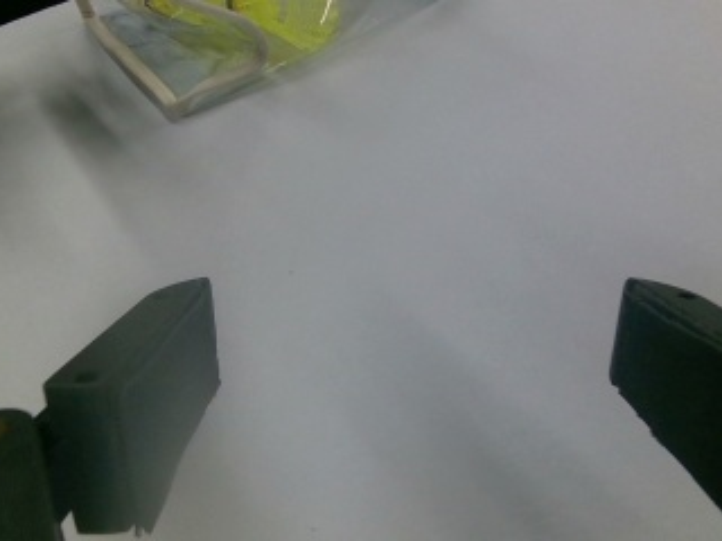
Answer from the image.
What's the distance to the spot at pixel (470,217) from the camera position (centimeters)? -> 21.5
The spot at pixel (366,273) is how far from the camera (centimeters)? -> 20.4
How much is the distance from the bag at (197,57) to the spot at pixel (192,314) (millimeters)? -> 310
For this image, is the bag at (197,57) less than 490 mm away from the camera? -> Yes.
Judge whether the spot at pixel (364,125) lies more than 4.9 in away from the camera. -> Yes.
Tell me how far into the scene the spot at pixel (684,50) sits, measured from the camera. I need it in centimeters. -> 26.6
